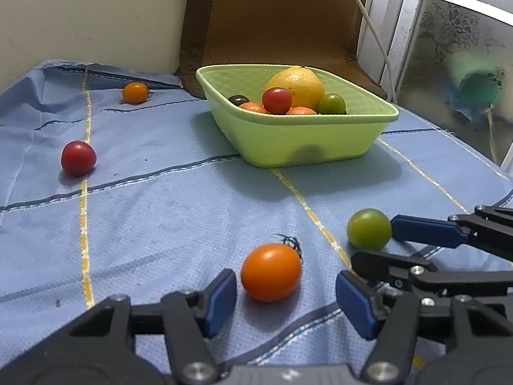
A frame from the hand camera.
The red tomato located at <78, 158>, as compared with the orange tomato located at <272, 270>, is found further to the left in the image.
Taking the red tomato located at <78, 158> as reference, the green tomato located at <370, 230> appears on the right side in the photo.
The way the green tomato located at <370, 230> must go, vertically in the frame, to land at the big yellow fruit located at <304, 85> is up.
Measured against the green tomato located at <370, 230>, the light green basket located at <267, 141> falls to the left in the image.
